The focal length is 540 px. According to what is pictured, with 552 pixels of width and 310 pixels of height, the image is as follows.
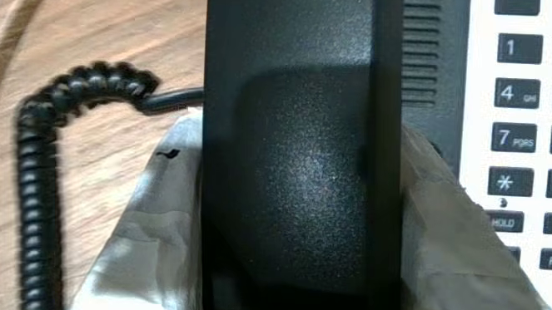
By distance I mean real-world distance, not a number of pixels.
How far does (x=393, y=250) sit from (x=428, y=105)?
109 mm

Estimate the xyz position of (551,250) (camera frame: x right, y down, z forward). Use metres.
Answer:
(0.095, 0.033, 0.191)

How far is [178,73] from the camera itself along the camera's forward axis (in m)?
0.232

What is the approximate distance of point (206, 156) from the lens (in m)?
0.091

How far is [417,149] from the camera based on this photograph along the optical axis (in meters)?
0.102

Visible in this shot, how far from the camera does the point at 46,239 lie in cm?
22.0

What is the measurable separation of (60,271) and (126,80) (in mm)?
86

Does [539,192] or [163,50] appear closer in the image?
[539,192]

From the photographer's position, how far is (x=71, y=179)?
23.0cm

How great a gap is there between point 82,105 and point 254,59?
159 mm

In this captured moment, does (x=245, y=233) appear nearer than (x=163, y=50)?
Yes

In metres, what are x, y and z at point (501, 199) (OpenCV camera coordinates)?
(0.077, 0.016, 0.190)

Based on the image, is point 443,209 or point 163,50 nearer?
point 443,209

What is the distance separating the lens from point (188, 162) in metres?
0.096

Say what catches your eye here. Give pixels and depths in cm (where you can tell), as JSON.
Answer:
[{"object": "cord", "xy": [37, 184]}, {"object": "handset", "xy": [304, 100], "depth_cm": 8.8}]

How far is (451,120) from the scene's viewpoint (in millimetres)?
187

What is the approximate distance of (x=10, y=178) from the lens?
0.745 ft

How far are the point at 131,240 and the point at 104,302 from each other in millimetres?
12
